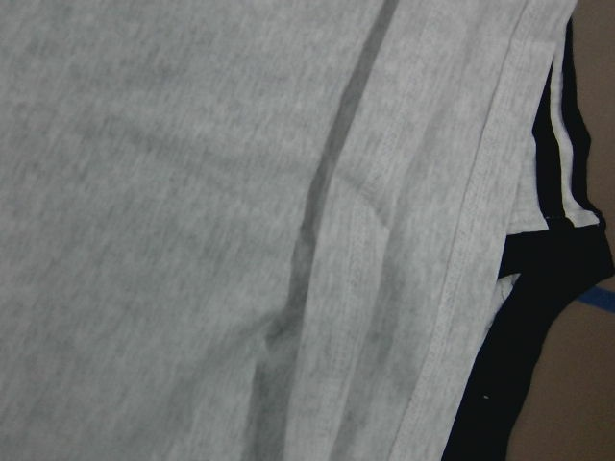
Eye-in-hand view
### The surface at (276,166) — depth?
178mm.

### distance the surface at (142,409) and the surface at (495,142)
184mm.

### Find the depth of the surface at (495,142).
204mm.

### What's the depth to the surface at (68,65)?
162mm.

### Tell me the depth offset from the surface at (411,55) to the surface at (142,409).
-36mm.

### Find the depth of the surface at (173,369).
164mm.

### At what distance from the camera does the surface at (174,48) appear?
172mm.

